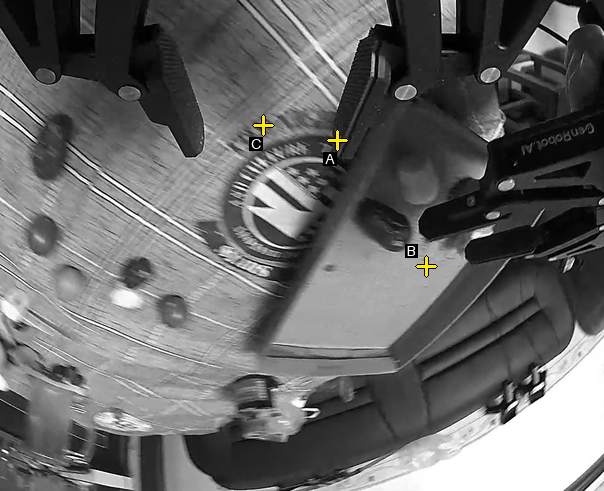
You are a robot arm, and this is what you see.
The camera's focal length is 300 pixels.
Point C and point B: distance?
21.5cm.
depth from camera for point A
11.2cm.
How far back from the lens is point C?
17.6cm.
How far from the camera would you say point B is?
29.4cm.
